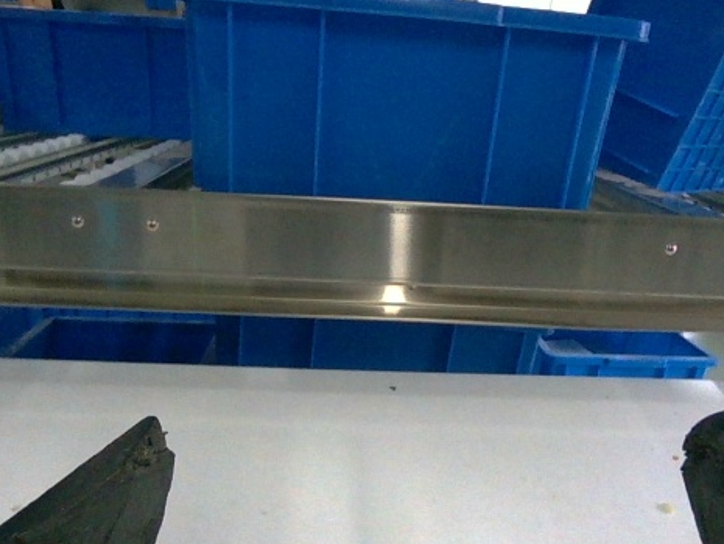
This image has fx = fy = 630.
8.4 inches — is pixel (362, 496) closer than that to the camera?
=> no
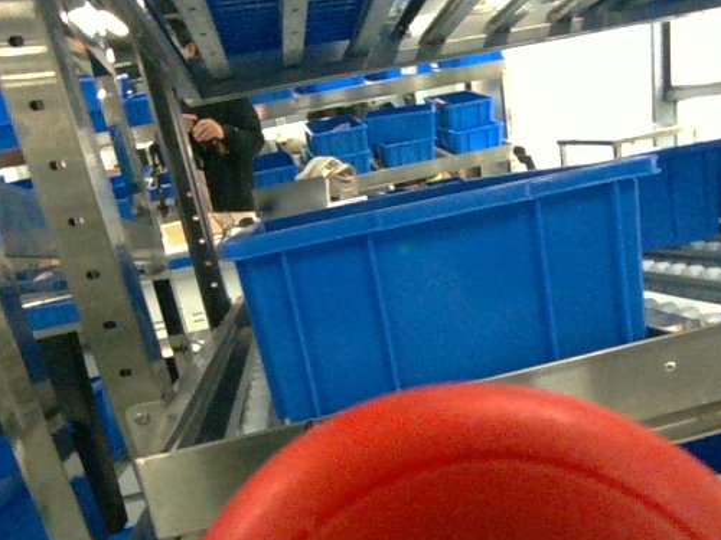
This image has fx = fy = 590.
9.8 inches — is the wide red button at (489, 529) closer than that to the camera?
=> yes
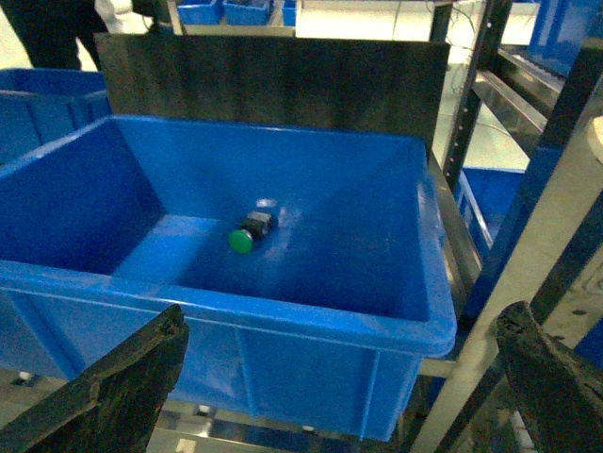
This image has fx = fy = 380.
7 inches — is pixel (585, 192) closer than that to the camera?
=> no
